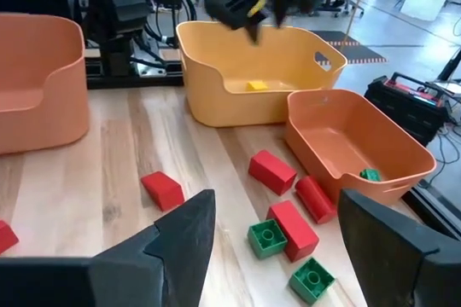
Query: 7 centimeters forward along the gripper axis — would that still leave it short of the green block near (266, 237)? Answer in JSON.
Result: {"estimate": true}
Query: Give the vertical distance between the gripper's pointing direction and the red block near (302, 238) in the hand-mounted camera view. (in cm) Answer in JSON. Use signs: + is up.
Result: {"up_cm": -13.5}
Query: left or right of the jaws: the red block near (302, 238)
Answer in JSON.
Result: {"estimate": "right"}
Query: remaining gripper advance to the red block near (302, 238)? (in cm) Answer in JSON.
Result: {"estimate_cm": 15.3}
